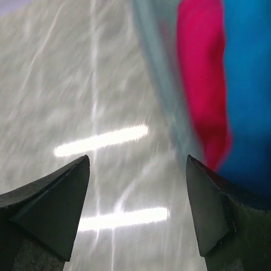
Q: Estimate the camera's range to the blue t-shirt seen at (253, 85). (Unit: cm) Digits only.
A: 11.4
Q: Determine the distance from the pink t-shirt seen at (202, 85) to the spot at pixel (44, 85). (Unit: cm) Digits only.
A: 20.4
Q: Depth estimate for the spot at pixel (149, 56), please. (Unit: cm) Digits only.
A: 23.8
Q: Need the closer of the pink t-shirt seen at (202, 85) and the translucent blue tub seen at (153, 68) to the camera.
A: pink t-shirt
Q: Can you tell how far the spot at pixel (40, 37) is from the camera? (Unit: cm) Digits only.
A: 27.3
Q: What's the camera's distance to the spot at pixel (44, 85)? (Unit: cm) Digits only.
A: 27.8
Q: Depth estimate for the spot at pixel (207, 63), please. (Unit: cm) Digits only.
A: 15.1
